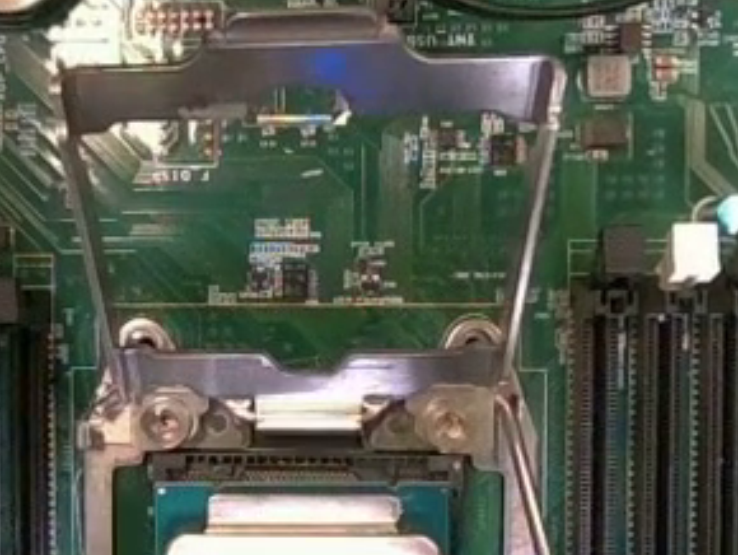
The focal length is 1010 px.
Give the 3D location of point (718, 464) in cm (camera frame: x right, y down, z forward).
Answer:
(5.6, 3.1, 17.0)

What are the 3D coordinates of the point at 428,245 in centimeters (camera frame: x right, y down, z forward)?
(1.0, -0.5, 17.2)

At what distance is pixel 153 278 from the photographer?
169mm

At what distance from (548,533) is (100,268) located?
0.09 metres

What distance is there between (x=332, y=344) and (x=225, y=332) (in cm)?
1.8

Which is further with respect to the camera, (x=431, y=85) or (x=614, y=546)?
(x=614, y=546)

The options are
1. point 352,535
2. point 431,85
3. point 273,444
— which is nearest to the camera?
point 431,85

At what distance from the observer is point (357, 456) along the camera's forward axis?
164 mm

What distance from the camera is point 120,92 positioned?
0.12 m

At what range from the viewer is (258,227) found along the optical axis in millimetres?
170

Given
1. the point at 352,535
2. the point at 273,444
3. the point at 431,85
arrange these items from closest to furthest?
the point at 431,85 → the point at 352,535 → the point at 273,444

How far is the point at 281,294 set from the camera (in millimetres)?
170

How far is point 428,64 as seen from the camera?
119 millimetres

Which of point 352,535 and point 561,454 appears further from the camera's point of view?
point 561,454

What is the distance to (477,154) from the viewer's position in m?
0.17

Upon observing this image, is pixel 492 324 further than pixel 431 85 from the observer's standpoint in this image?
Yes

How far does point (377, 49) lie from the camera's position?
0.12 m

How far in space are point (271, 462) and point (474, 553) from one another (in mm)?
38

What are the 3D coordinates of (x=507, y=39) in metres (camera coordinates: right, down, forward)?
(0.022, -0.039, 0.174)

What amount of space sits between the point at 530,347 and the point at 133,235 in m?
0.07

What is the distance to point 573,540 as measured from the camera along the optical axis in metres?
0.17

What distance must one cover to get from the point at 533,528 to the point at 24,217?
10.0 centimetres
